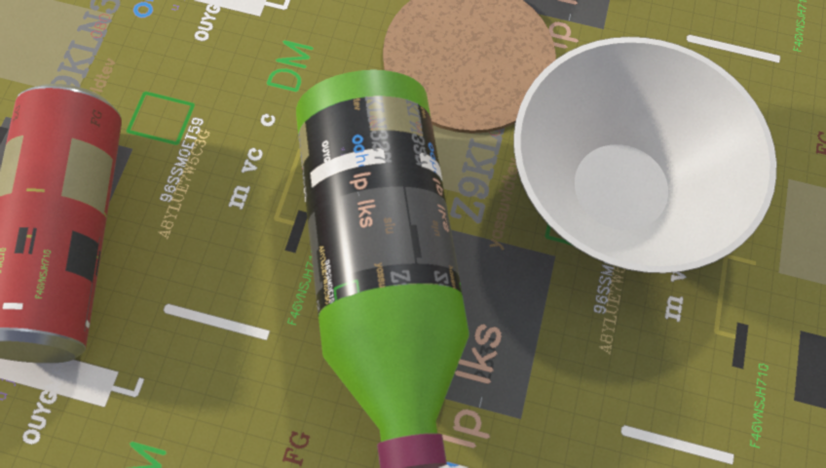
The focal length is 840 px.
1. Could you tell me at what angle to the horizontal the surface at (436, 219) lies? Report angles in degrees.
50
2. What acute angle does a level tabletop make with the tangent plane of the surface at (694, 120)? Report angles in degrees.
51
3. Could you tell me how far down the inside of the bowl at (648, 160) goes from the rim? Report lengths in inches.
2
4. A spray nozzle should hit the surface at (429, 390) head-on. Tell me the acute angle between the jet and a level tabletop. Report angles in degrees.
46
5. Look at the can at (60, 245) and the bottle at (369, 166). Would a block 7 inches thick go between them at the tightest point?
no
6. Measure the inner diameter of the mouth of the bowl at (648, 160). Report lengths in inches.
5
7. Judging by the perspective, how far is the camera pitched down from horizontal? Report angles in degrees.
68
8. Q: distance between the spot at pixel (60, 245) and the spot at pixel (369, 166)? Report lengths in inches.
6
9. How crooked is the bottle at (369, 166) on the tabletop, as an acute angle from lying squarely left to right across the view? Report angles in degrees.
82
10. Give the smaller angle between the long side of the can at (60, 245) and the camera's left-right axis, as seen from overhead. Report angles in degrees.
89
